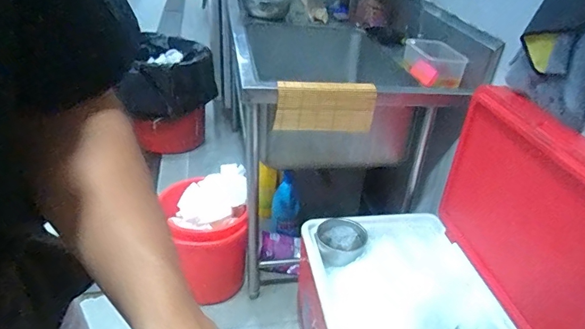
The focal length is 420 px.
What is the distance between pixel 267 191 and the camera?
5.629ft

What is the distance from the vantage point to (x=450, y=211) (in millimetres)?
1202

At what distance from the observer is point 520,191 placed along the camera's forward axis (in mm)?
942

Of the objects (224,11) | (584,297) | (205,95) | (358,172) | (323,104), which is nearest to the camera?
(584,297)

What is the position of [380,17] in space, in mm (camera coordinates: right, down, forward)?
(366, -598, 1736)

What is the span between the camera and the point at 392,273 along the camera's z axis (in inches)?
43.37

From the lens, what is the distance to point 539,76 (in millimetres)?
916

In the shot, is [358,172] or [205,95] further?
[205,95]

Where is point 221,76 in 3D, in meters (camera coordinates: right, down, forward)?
(-0.373, -0.469, 2.381)

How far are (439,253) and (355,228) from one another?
24.8 centimetres

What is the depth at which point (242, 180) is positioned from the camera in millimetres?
1426

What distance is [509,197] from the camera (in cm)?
98.2

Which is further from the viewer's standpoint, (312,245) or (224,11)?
(224,11)

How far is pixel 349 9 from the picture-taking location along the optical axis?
190.6 centimetres

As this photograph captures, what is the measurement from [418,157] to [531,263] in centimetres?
48.6

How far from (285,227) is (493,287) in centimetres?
83.0

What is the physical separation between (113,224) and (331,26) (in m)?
1.67

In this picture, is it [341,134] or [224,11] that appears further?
[224,11]

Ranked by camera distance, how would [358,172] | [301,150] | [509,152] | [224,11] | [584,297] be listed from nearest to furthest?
[584,297]
[509,152]
[301,150]
[358,172]
[224,11]

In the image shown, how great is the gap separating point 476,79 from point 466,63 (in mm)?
79

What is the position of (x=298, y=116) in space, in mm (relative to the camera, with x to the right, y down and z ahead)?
(21, -124, 1130)

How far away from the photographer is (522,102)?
3.051 ft

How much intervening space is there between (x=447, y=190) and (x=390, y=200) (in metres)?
0.25
